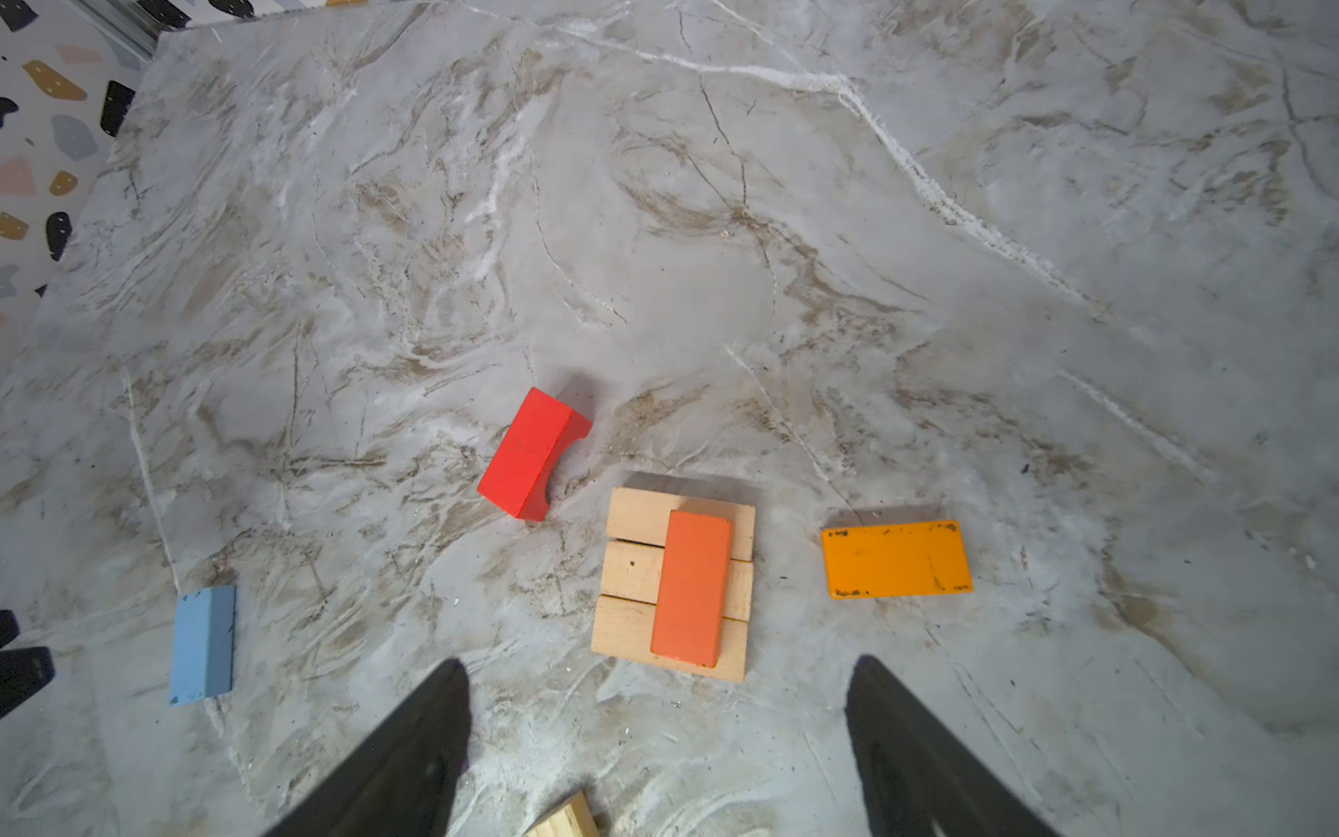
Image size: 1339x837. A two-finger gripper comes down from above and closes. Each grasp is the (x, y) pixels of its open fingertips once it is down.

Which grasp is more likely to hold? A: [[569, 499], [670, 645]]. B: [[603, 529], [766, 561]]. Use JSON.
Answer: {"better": "B", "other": "finger_hits_object"}

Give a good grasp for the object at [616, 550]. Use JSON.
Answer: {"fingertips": [[596, 564], [769, 591]]}

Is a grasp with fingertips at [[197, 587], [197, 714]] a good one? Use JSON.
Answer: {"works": true}

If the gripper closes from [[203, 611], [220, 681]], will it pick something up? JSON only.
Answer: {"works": false, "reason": "too_narrow"}

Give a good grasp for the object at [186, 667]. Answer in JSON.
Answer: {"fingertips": [[168, 662], [257, 634]]}

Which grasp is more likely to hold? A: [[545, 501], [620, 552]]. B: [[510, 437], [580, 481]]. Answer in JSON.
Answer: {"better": "B", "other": "finger_hits_object"}

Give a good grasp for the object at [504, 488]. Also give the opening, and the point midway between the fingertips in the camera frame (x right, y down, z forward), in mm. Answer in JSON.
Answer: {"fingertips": [[493, 435], [593, 498]], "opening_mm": 75, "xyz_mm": [-67, 27, 268]}

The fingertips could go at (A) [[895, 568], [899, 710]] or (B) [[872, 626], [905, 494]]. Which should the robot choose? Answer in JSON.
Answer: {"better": "B", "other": "finger_hits_object"}

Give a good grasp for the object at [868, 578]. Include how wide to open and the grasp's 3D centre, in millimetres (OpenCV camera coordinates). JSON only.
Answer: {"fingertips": [[878, 501], [900, 621]], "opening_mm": 51, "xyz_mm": [107, 63, 219]}

